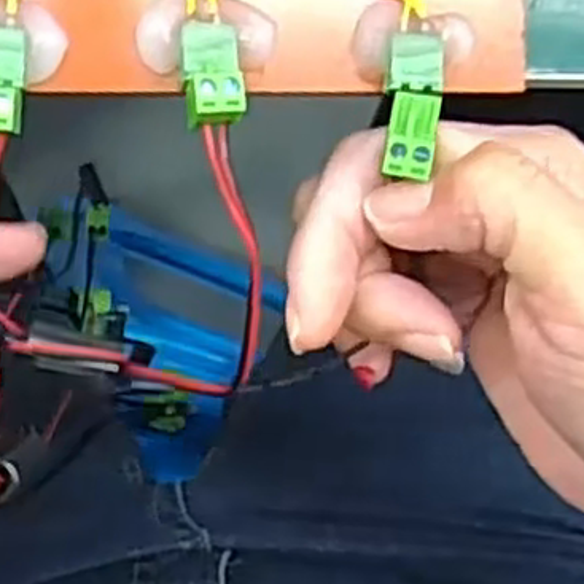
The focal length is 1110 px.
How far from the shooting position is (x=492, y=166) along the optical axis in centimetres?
23.1

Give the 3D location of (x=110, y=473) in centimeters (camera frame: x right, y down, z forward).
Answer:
(-7.6, 7.6, 46.5)

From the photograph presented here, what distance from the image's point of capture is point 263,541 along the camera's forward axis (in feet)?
1.32

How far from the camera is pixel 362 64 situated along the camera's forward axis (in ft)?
0.83

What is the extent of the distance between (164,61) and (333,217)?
0.05 m

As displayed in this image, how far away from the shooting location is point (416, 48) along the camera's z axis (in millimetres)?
245

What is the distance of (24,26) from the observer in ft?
0.77

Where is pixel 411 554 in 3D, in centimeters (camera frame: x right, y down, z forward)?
(4.4, 9.8, 41.8)

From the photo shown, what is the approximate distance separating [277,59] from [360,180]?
33 mm

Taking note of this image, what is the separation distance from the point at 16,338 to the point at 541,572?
22.2cm

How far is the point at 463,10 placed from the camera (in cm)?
25.3

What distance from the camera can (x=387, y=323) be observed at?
25.8cm

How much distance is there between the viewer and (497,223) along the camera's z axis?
23.0 centimetres

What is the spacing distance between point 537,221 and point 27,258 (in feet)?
0.46

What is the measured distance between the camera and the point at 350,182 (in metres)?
0.25

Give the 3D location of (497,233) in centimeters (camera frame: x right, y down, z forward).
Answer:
(4.3, -1.2, 23.1)
